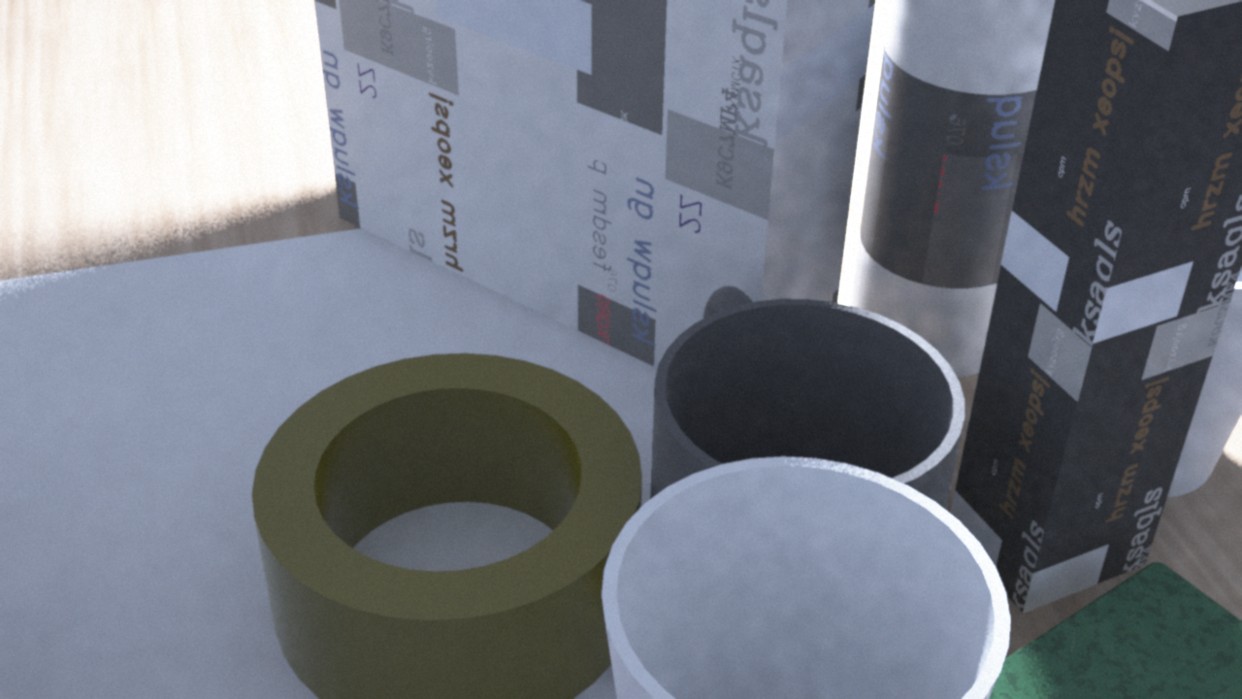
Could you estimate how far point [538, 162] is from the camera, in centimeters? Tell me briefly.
Estimated at 53.7cm.
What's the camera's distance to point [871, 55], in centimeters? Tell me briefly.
Point [871, 55] sits about 74.6cm away.
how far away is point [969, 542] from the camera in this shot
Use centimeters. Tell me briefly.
33.0cm, roughly.
